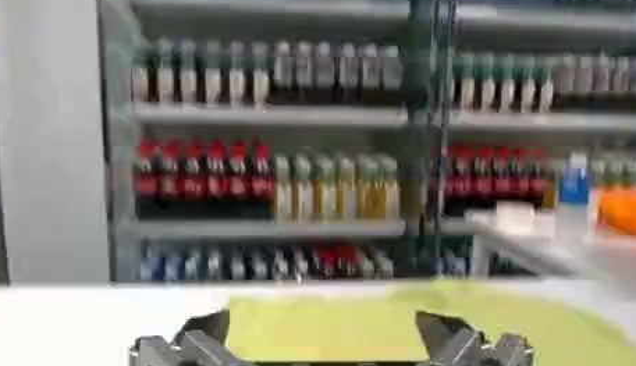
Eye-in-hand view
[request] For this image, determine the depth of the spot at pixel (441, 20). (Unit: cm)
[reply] ~139 cm
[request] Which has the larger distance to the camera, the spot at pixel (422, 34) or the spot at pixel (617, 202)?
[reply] The spot at pixel (422, 34)
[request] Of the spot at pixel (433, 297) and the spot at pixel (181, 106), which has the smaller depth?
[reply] The spot at pixel (433, 297)
